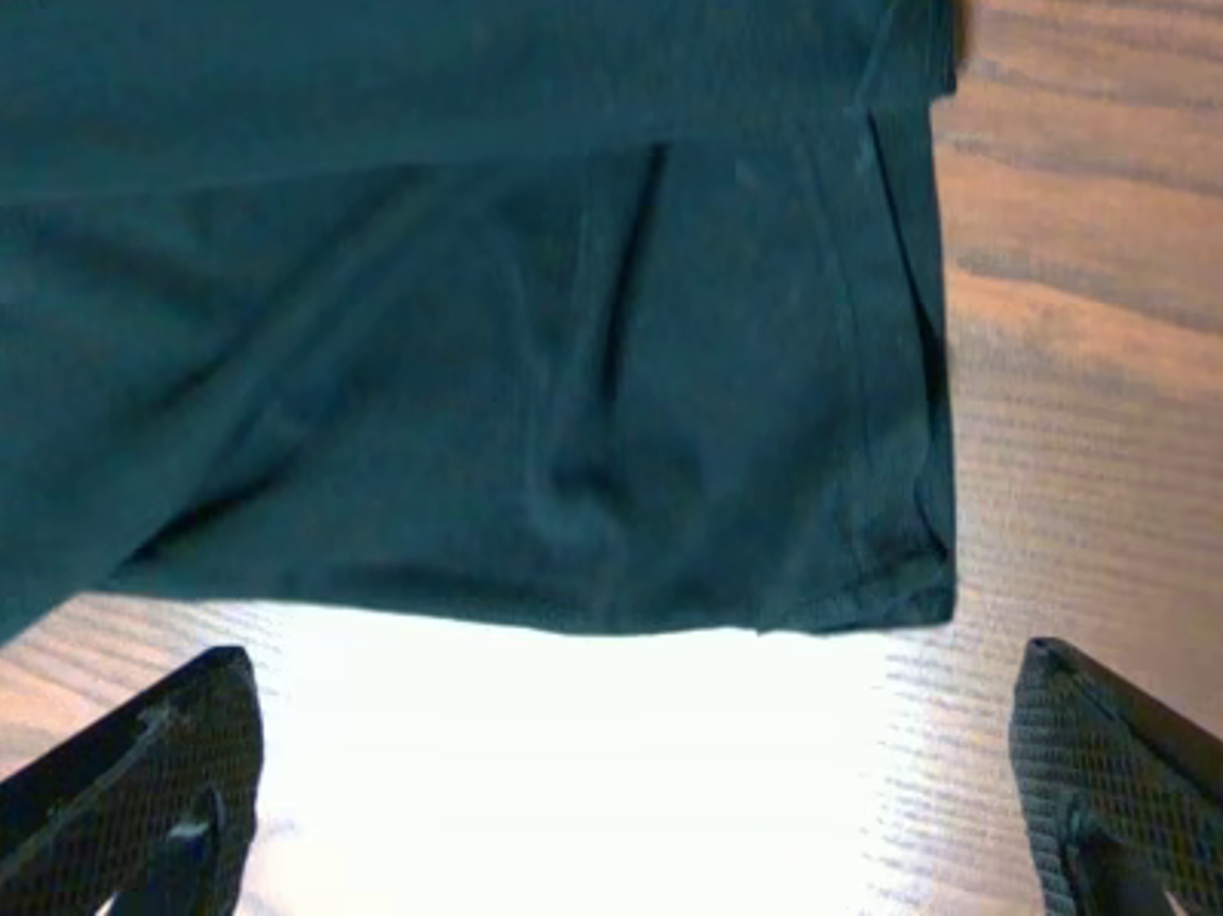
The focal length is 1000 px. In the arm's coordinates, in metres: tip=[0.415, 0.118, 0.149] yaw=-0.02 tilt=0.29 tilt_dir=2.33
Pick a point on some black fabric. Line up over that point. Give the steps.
Black fabric: at (301, 206)
Going straight down, the gripper lands at: (762, 362)
Error right in the picture ≈ -0.123 m
Error up in the picture ≈ 0.035 m
Picture right, in the arm's axes = (cos(yaw), sin(yaw)) = (cos(-0.02), sin(-0.02)) = (1.000, -0.020)
Picture up, in the arm's axes = (-sin(yaw), cos(yaw)) = (0.020, 1.000)
Move = error right × picture right + error up × picture up = -0.123 × (1.000, -0.020) + 0.035 × (0.020, 1.000) = (-0.122, 0.037) m
New position = tip + move = (0.415, 0.118) + (-0.122, 0.037) = (0.293, 0.155) m
Length of the move = √((-0.122)² + 0.037²) = 0.127 m
Lined up before the move (within 0.02 m)? 0.127 ≥ 0.02, so no
